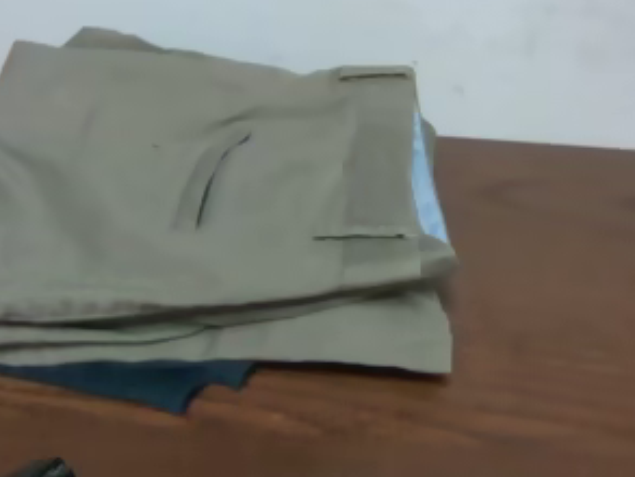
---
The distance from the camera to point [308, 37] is 59.0 cm.
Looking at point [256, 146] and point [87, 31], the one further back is point [87, 31].
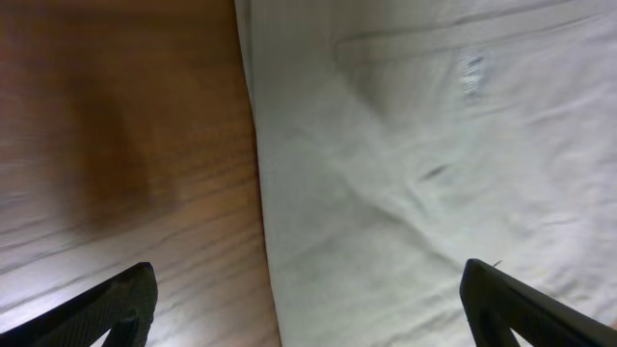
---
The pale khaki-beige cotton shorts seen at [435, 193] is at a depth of 16.9 cm.
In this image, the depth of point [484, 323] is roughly 8.1 cm.
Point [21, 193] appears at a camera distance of 9.9 cm.
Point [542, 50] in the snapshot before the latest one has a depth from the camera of 56.0 cm.
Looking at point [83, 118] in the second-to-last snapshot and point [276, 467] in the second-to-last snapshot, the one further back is point [83, 118] in the second-to-last snapshot.
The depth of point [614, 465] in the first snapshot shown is 30.0 cm.
